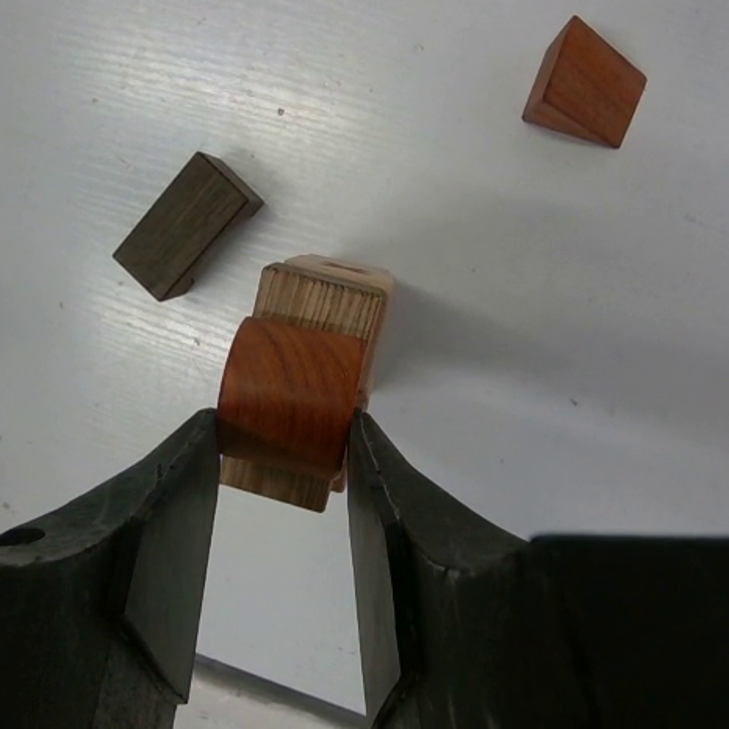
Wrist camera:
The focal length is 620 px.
### Camera's view: is leftward or rightward the way to push the reddish wedge so it ends up touching the reddish-brown rounded block @ 290,388?
leftward

### A vertical partition drawn in the image halfway between the reddish wedge and the reddish-brown rounded block @ 290,388 splits the picture in two. Which part holds the reddish wedge: right or left?
right

### Does the dark brown cuboid appear somewhere other than left of the photo's centre?
no

### If a banner gradually covered the image from the bottom up, which of the dark brown cuboid or the reddish-brown rounded block @ 290,388 would be hidden first?
the reddish-brown rounded block

